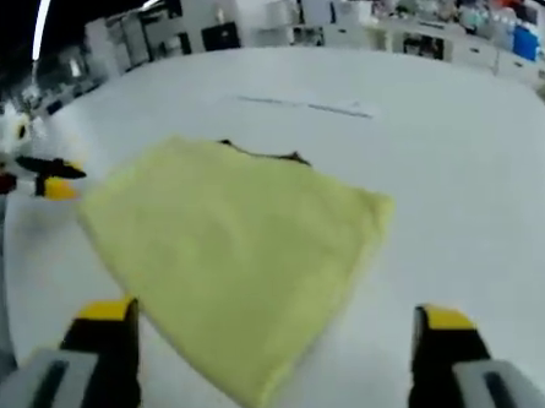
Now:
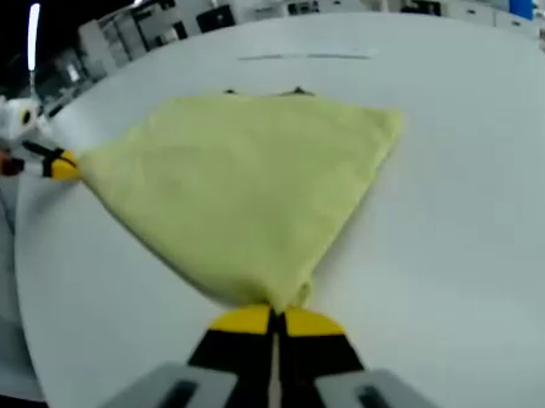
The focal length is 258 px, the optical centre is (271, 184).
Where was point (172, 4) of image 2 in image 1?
[179, 13]
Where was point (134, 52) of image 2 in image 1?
[137, 55]
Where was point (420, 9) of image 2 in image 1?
[423, 43]
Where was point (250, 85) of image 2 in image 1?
[246, 135]
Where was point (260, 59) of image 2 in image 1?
[259, 101]
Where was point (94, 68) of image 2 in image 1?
[96, 66]
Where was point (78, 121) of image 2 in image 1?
[73, 135]
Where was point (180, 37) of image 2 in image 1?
[184, 51]
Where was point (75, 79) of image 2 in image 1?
[76, 75]
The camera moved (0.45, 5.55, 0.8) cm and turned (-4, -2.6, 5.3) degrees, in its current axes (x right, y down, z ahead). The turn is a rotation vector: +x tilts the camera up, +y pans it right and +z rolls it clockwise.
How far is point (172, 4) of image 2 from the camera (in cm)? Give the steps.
Match in image 1: (179, 13)
Lens distortion: too large to triangulate
Depth ≈ 254.7 cm
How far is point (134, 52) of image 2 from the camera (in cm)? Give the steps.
Match in image 1: (137, 55)
Lens distortion: too large to triangulate
Depth ≈ 481.6 cm
